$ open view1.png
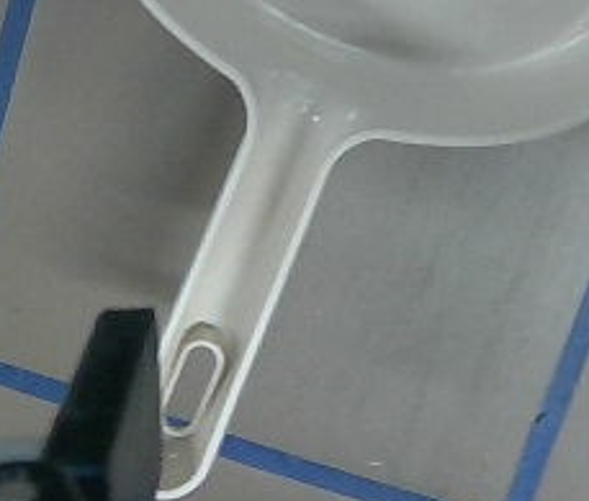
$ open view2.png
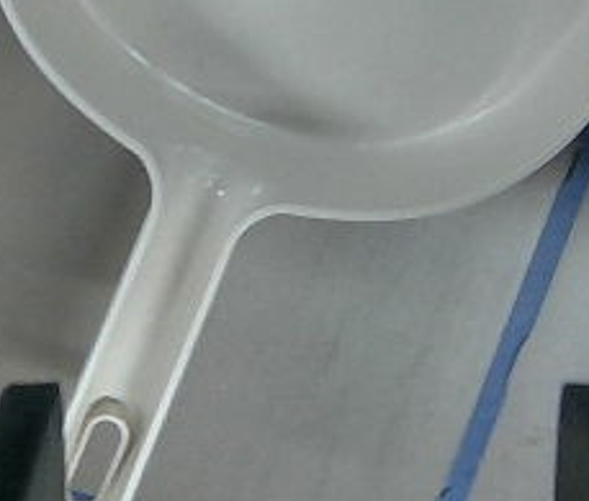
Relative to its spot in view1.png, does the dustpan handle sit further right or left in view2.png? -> Left
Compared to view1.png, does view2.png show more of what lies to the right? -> Yes
